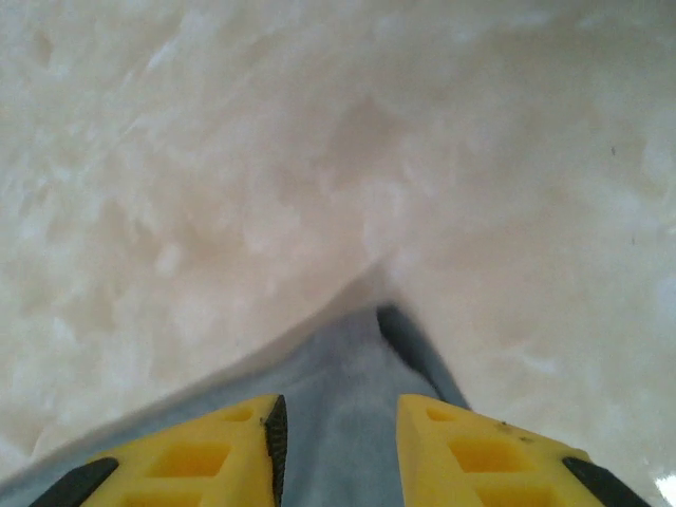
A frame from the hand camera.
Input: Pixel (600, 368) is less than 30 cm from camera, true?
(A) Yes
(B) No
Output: (A)
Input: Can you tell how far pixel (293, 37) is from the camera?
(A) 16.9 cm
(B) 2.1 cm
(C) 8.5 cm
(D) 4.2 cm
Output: (A)
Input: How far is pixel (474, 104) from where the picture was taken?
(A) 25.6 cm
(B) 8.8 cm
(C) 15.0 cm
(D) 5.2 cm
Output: (C)
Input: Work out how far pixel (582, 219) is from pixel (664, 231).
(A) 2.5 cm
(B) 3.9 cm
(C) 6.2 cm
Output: (A)
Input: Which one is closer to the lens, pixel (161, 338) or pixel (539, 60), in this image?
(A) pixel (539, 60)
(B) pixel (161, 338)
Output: (A)
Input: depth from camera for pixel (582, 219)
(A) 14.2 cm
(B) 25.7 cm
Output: (A)
